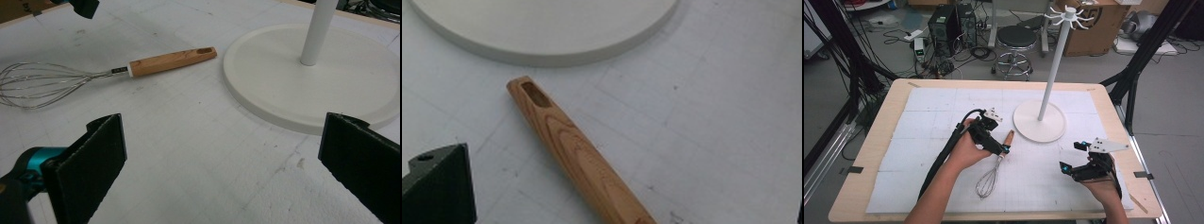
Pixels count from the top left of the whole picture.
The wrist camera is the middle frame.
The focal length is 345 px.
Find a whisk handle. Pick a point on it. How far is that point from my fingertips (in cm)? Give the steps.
Where the fingertips would meet: at (631, 163), depth ≈ 11.4 cm
Whisk handle: at (587, 168), depth ≈ 16.9 cm
Forward = object depth − fingertip depth = 16.9 − 11.4 = 5.5 cm
Right of the fingertips ≈ -1.7 cm
Down from the fingertips ≈ 0.6 cm
Total distance = √(forward² + right² + down²) = √(5.5² + (-1.7)² + 0.6²) = 5.8 cm
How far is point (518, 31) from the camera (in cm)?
21.0
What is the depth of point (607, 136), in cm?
19.9
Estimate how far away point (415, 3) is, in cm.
21.2
